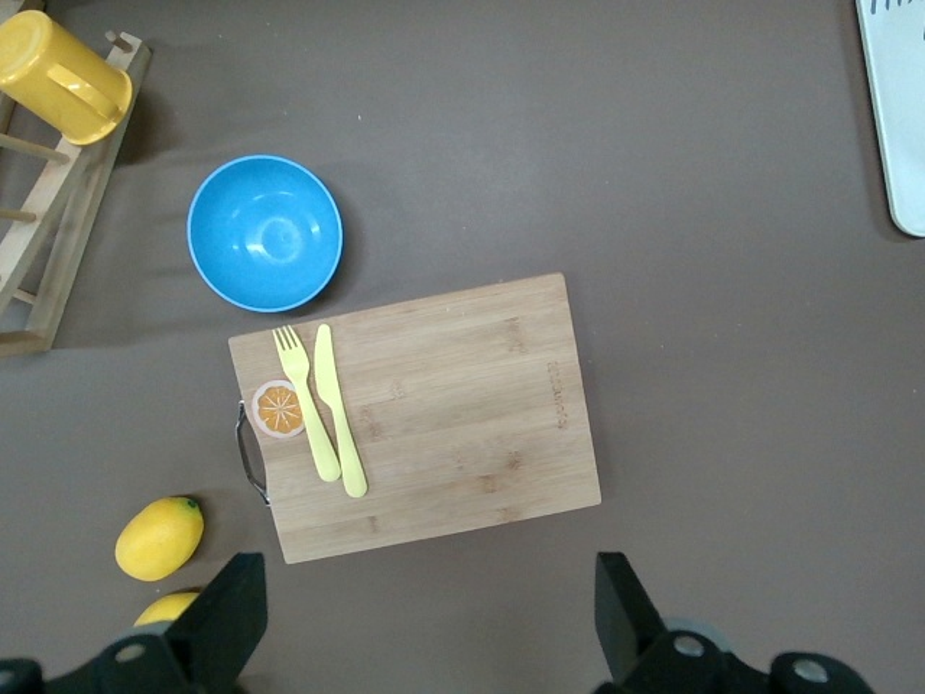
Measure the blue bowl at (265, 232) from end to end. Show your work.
True size ≈ 13.6 cm
Opposite edges: (265, 155), (265, 311)
Size in pixels = 311 - 155 = 156 px
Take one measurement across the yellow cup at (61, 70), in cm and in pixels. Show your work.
True size ≈ 6.3 cm
Opposite edges: (33, 110), (81, 44)
Size in pixels = √((81 - 33)² + (110 - 44)²) = 82 px
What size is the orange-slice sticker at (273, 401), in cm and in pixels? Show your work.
True size ≈ 5.7 cm
Opposite edges: (268, 381), (283, 437)
Size in pixels = √((283 - 268)² + (437 - 381)²) = 58 px
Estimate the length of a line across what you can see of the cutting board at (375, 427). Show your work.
True size ≈ 32.4 cm
Opposite edges: (260, 451), (582, 387)
Size in pixels = √((582 - 260)² + (451 - 387)²) = 328 px
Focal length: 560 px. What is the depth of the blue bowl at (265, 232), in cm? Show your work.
Depth = focal length × true size / size in pixels = 560 × 13.6 / 156 = 48.8 cm
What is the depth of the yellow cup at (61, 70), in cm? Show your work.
Depth = focal length × true size / size in pixels = 560 × 6.3 / 82 = 43.0 cm
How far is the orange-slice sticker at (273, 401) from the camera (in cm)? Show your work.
Depth = focal length × true size / size in pixels = 560 × 5.7 / 58 = 55.0 cm
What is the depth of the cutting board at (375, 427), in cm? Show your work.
Depth = focal length × true size / size in pixels = 560 × 32.4 / 328 = 55.3 cm
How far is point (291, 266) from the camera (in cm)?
53.0
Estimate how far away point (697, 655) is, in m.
0.100
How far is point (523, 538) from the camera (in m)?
0.582
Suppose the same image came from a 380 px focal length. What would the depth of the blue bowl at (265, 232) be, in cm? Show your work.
Depth = focal length × true size / size in pixels = 380 × 13.6 / 156 = 33.1 cm
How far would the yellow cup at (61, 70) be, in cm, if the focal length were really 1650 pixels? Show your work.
Depth = focal length × true size / size in pixels = 1650 × 6.3 / 82 = 126.8 cm
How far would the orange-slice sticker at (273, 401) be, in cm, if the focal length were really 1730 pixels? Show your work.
Depth = focal length × true size / size in pixels = 1730 × 5.7 / 58 = 170.0 cm
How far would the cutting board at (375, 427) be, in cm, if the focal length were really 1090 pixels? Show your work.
Depth = focal length × true size / size in pixels = 1090 × 32.4 / 328 = 107.7 cm
